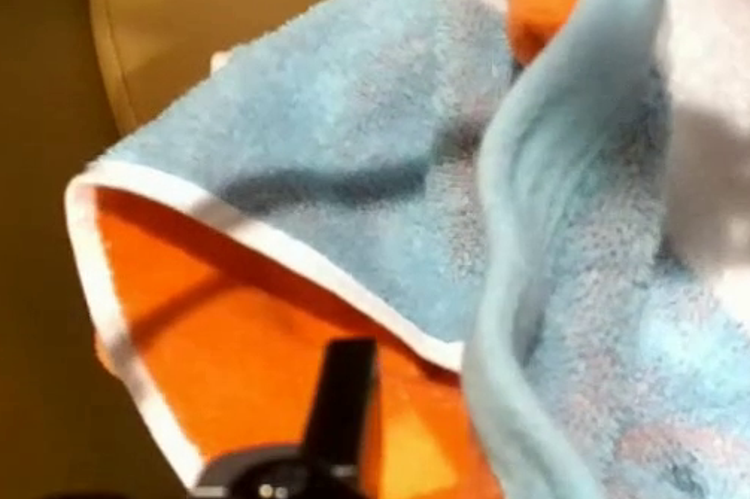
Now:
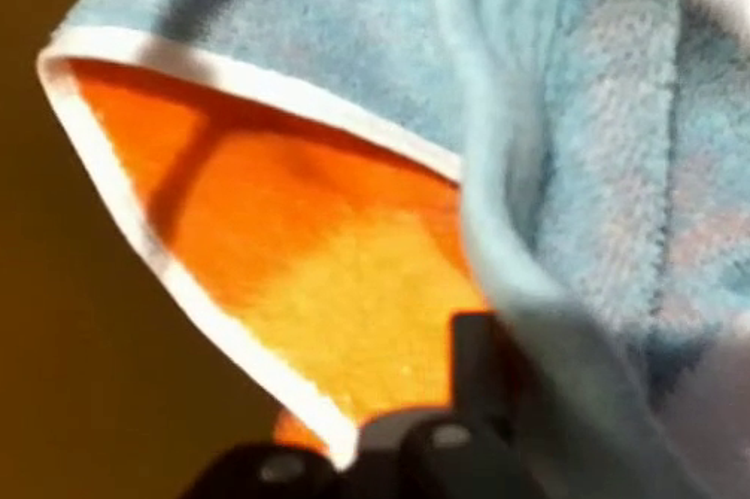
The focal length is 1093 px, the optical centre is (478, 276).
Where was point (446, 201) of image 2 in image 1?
[411, 373]
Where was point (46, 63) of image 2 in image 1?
[76, 188]
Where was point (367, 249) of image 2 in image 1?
hidden
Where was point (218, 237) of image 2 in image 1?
[196, 367]
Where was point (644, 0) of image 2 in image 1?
[633, 211]
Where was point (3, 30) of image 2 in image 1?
[27, 158]
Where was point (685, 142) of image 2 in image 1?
[640, 353]
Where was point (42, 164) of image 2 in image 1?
[32, 281]
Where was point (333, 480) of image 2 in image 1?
on the gripper
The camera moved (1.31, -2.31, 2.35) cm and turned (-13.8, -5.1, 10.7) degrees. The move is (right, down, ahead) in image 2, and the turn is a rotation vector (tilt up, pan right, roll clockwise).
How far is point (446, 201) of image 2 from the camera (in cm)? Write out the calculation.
Match in image 1: (411, 373)
Lens distortion: small
Corrected for the turn = (411, 373) rotated by (13.8, 5.1, -10.7) degrees = (503, 111)
Disparity in y = 111 - 201 = -90 px
Pixels from centre = 111 - 276 = -165 px
Depth = (focal length * move down - pixels from centre * move ahead) / disparity = (1093 * (-2.31) - (-165) * 2.35) / (-90) = (-2524.83 - (-387.75)) / (-90) = -2137.08 / (-90) = 23.7 cm
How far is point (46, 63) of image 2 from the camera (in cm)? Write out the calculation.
Match in image 1: (76, 188)
Lens distortion: small
Corrected for the turn = (76, 188) rotated by (13.8, 5.1, -10.7) degrees = (135, -9)
Disparity in x = 135 - 46 = 89 px
Pixels from centre = 135 - 478 = -343 px
Depth = (focal length * move right - pixels from centre * move ahead) / disparity = (1093 * 1.31 - (-343) * 2.35) / 89 = (1431.83 - (-806.05)) / 89 = 2237.88 / 89 = 25.1 cm
